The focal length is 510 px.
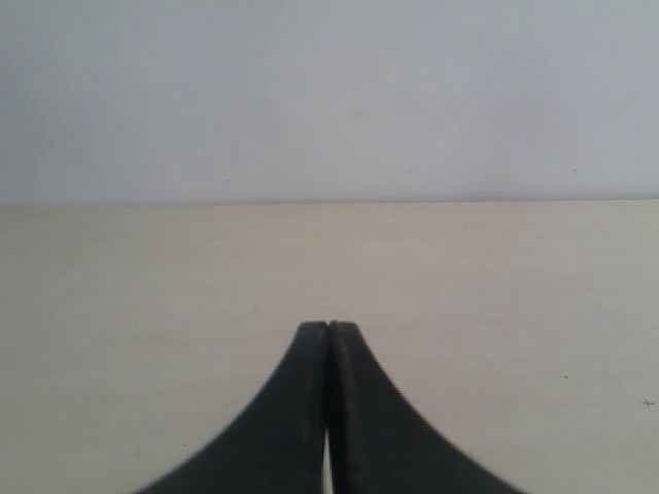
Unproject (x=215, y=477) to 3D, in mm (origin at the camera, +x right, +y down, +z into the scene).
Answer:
(-13, 30, 60)

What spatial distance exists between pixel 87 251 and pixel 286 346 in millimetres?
270

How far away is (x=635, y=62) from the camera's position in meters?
0.66

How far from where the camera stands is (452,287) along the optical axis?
1.695ft

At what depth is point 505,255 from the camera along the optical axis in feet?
1.89

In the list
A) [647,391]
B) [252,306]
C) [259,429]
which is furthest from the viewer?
[252,306]

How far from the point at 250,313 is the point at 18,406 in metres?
0.19

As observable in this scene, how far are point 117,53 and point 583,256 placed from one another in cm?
58.7

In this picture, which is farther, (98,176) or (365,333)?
(98,176)

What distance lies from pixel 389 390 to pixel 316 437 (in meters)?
0.02

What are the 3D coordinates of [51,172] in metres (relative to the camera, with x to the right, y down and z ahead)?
(-0.352, -0.066, 0.654)

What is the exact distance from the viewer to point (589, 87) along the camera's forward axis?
2.195ft

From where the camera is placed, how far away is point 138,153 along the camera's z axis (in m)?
0.66

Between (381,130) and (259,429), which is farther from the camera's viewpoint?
(381,130)

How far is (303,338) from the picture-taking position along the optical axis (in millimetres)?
106

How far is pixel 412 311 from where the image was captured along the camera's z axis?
47.9cm

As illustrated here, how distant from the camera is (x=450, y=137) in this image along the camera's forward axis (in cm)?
69.3

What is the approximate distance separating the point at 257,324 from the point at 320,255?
13.7 cm

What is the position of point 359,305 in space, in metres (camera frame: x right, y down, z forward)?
(0.031, 0.078, 0.485)

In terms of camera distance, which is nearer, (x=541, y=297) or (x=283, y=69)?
(x=541, y=297)

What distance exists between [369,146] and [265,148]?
0.14m

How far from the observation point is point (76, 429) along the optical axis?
347 mm

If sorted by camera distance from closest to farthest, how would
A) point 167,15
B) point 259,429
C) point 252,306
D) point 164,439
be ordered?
point 259,429 < point 164,439 < point 252,306 < point 167,15
